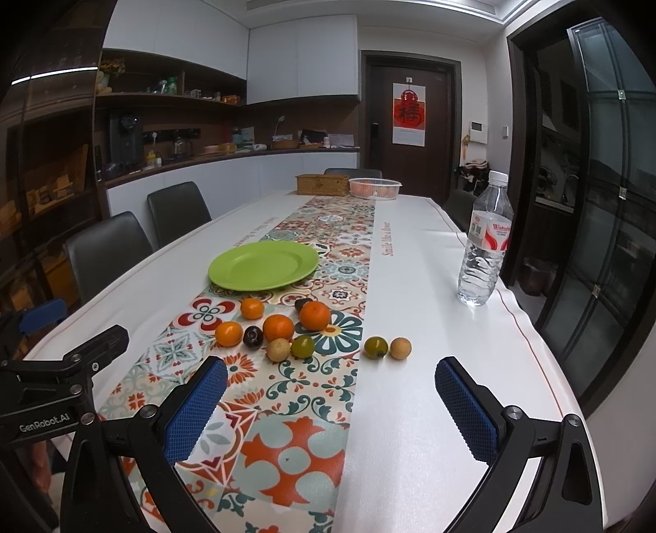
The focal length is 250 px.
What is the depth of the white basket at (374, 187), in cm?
118.0
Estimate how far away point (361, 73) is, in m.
1.622
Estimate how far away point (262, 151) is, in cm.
201.9
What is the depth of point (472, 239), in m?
0.345
